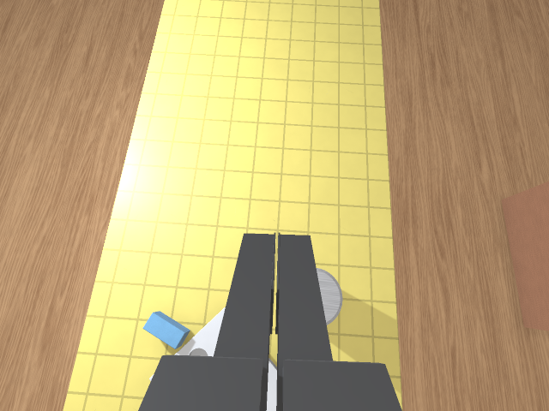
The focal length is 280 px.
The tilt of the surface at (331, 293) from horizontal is 0°.
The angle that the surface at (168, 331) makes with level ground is 0°.
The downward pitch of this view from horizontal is 73°.
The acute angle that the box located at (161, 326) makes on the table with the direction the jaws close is 27°.
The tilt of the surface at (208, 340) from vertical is 90°.
